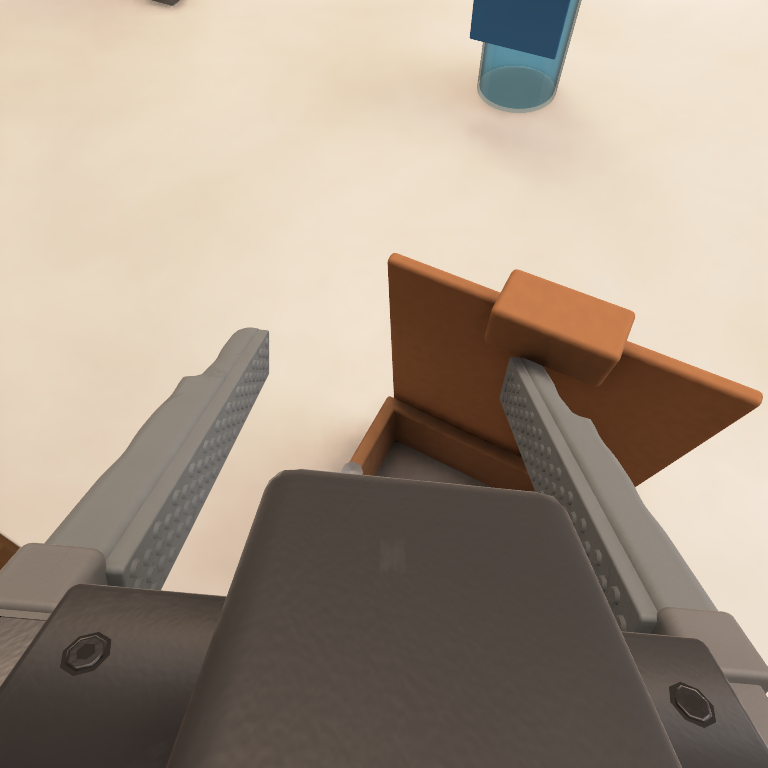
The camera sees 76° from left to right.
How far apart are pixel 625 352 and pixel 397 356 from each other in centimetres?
11.1

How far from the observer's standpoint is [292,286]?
0.395m

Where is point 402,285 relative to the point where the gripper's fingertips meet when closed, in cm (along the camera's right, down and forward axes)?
(0.6, -3.3, 2.5)

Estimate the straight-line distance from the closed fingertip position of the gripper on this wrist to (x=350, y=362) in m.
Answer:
0.194

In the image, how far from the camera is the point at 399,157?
0.461 meters

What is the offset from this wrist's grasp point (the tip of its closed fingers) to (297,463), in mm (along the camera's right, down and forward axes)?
(-59, 59, 157)

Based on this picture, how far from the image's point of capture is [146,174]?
464 millimetres

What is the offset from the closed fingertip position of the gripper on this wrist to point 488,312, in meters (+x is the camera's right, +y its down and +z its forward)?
(0.037, -0.020, 0.013)

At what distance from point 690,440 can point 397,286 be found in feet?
0.415

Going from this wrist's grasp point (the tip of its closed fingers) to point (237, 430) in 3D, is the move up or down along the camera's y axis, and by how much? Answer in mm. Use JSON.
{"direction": "down", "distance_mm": 19}

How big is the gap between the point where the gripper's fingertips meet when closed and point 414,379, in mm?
91

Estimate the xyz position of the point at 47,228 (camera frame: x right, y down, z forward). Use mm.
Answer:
(-300, -139, 436)

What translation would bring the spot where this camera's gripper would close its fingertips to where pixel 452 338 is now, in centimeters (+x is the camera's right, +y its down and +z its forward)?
(2.8, -1.3, 3.9)

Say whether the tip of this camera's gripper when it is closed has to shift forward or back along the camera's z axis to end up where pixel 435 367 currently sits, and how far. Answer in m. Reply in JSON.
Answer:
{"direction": "forward", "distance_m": 0.067}

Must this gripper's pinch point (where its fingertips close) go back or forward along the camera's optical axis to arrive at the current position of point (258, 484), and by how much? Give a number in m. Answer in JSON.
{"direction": "forward", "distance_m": 0.152}

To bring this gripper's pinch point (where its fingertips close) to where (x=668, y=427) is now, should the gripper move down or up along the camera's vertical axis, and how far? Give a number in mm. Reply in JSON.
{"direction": "down", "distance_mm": 23}

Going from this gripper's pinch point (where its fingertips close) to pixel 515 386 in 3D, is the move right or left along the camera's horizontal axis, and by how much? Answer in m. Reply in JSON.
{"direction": "right", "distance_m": 0.041}

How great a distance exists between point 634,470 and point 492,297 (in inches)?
4.48

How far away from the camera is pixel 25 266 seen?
0.416 metres

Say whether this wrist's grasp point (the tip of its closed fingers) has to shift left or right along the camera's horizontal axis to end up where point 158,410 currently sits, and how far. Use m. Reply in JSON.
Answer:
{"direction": "left", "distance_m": 0.054}
